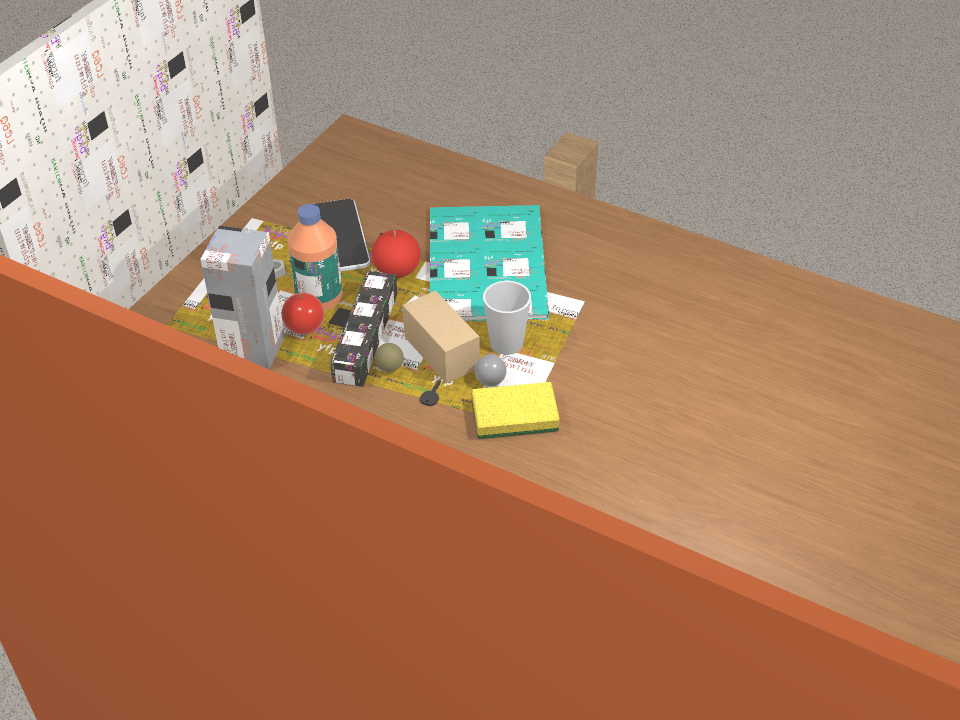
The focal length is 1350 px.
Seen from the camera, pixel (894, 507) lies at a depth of 1.7 metres.
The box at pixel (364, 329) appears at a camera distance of 1.9 metres.
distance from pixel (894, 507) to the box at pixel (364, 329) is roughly 0.7 metres
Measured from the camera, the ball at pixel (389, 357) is 1.8 metres away.
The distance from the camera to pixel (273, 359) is 1.9 metres.
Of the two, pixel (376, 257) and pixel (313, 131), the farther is pixel (313, 131).
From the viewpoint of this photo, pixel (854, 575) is 1.6 metres away.
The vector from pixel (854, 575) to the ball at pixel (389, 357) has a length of 0.7 metres.
